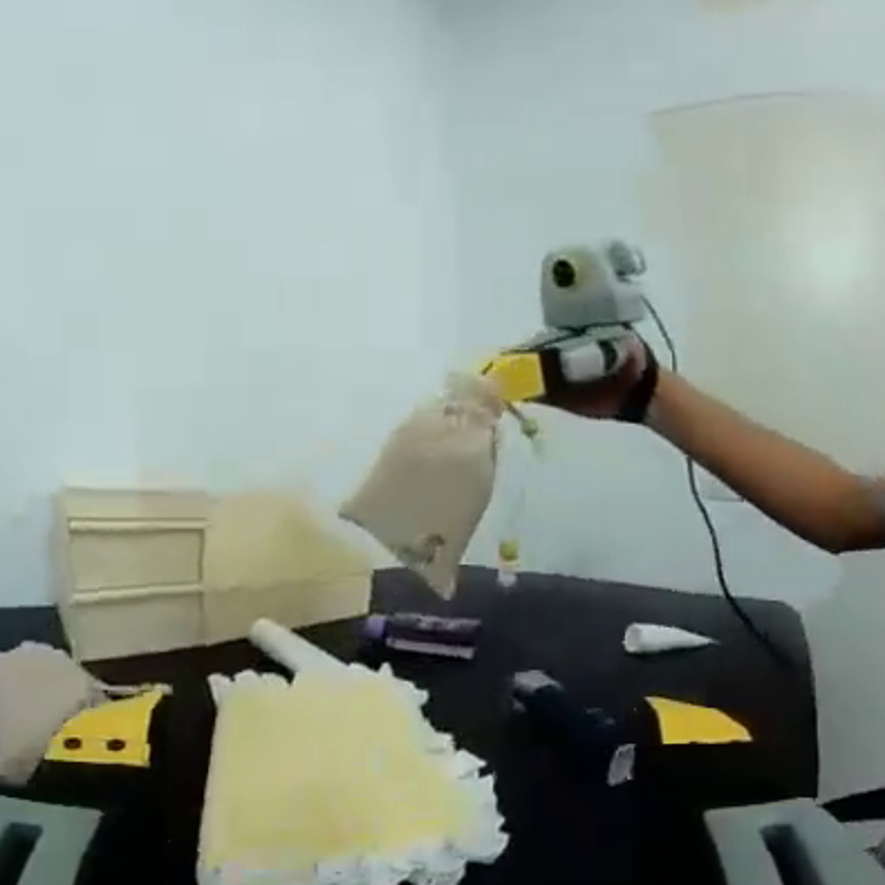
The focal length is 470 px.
Query: In terms of width, is the beige drawstring pouch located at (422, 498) smaller than 2 inches? True or false?
Result: false
Query: I need the white tube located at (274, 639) at the beige drawstring pouch. Do I move it left or right in the picture?
Result: right
Query: Moving the beige drawstring pouch toward the white tube: up or down, as seen in the picture?
Result: down
